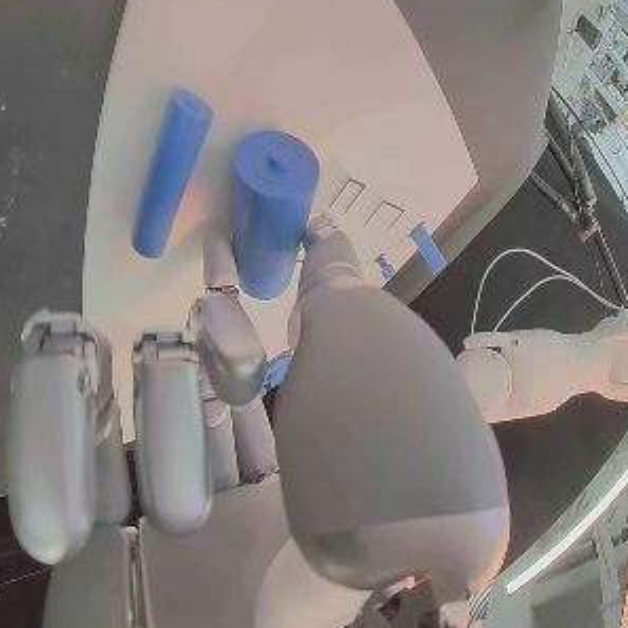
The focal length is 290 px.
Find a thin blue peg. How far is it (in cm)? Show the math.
Position in the image: (170, 172)
Opposite edges: (145, 257), (195, 95)
Size in pixels = √((195 − 145)² + (257 − 95)²) = 170 px
Real size ≈ 5.0 cm
Distance = focal length × real size / size in pixels = 290 × 5.0 / 170 = 8.5 cm
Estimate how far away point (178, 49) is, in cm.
6.6
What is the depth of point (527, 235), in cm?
58.3
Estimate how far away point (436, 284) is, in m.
0.760
